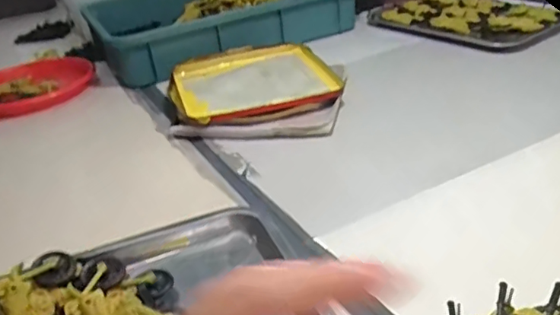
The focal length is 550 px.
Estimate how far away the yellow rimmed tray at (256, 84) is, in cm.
93.3
